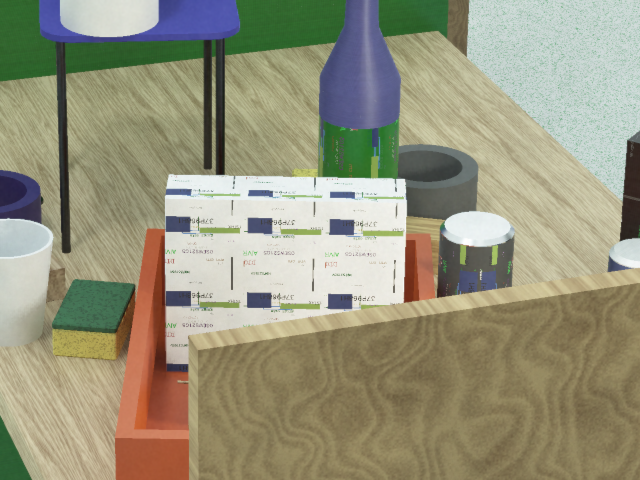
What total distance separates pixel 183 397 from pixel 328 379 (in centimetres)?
63.6

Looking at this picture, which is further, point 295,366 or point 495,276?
point 495,276

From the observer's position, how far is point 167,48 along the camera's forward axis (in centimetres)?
293.1

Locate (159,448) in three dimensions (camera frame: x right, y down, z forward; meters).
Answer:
(-0.126, 0.164, 2.034)

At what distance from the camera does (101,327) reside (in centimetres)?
228.6

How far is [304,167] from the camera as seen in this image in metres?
2.683

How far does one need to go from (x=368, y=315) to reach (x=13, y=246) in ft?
2.601

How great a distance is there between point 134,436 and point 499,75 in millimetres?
2673

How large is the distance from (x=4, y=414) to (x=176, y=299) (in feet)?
0.590

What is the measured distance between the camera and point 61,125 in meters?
2.434

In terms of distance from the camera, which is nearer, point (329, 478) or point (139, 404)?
point (329, 478)

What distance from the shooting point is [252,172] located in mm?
2670

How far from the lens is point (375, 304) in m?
2.246

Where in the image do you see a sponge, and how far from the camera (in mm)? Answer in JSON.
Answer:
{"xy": [94, 319], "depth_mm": 2298}

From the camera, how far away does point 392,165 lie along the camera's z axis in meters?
2.433

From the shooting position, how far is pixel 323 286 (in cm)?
224.0

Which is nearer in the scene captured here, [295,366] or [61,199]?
[295,366]

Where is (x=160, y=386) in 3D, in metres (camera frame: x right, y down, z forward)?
(-0.139, 0.128, 2.253)
